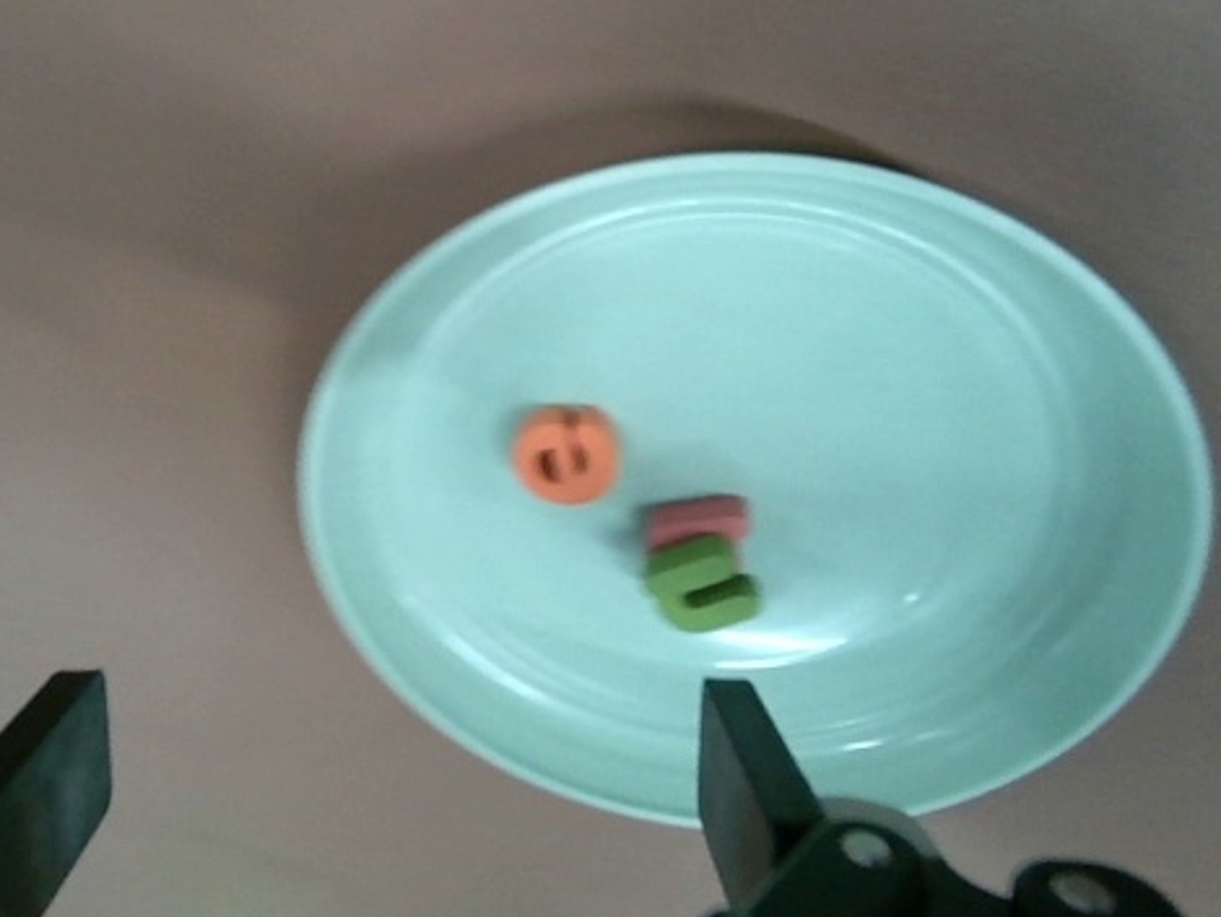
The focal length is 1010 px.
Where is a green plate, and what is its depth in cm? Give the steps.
Position in the image: (993, 461)
Edges: (302, 508), (1208, 465)
Span in pixels = sqrt((1208 - 302)^2 + (508 - 465)^2) = 907 px
True span: about 19.3 cm
Distance = focal length * true span / span in pixels = 1010 * 19.3 / 907 = 21.5 cm
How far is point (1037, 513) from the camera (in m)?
0.228
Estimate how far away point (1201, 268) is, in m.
0.204
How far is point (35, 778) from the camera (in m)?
0.124
